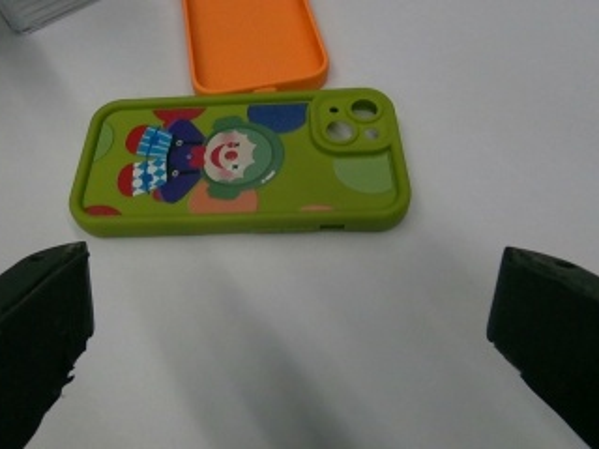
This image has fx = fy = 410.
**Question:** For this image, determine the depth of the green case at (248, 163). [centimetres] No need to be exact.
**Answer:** approx. 19 centimetres

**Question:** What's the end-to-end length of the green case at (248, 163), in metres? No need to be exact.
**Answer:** approx. 0.15 metres

